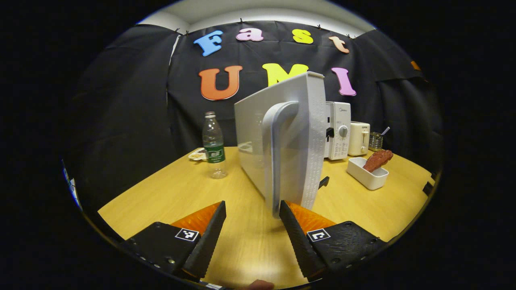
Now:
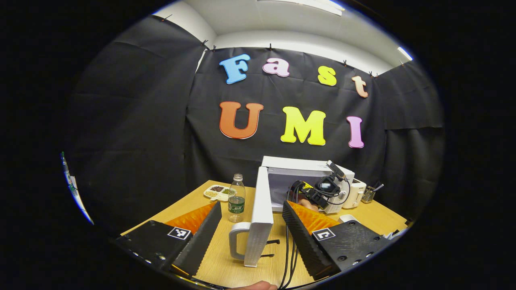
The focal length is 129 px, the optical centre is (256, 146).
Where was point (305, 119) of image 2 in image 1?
[287, 72]
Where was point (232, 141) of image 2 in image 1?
[215, 104]
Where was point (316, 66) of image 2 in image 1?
[290, 29]
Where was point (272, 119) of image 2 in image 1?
[253, 76]
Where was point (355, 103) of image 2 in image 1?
[337, 57]
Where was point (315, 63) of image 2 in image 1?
[288, 28]
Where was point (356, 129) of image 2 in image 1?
[344, 79]
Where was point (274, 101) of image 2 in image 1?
[252, 61]
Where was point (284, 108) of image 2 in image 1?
[264, 65]
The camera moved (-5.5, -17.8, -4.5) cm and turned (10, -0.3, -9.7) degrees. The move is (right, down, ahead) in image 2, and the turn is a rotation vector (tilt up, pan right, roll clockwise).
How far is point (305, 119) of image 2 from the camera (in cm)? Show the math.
In image 1: (287, 72)
Lens distortion: too large to triangulate
Depth by eye ≈ 92.0 cm
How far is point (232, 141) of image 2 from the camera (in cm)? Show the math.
In image 1: (215, 104)
Lens distortion: too large to triangulate
Depth by eye ≈ 90.5 cm
